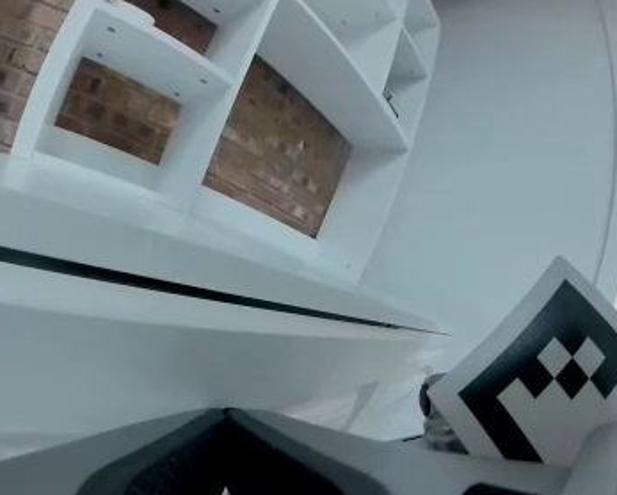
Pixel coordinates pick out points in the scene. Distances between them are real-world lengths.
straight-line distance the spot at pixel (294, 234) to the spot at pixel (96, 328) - 963 mm.
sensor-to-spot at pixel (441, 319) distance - 1110 mm.
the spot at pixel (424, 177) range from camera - 1302 mm.
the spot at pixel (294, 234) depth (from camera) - 1021 mm.
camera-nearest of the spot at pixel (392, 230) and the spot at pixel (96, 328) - The spot at pixel (96, 328).
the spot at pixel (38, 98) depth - 214 mm.
